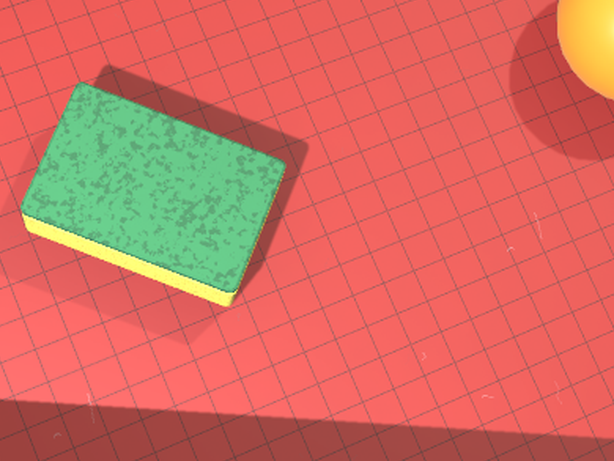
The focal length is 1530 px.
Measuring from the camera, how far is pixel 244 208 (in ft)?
2.000

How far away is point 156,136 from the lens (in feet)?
2.011

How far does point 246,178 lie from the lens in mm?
613

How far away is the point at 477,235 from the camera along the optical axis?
0.651 metres

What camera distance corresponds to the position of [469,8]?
677mm

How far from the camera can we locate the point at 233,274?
1.977ft

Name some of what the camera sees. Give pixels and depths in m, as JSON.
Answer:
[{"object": "sponge", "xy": [151, 194], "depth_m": 0.607}]
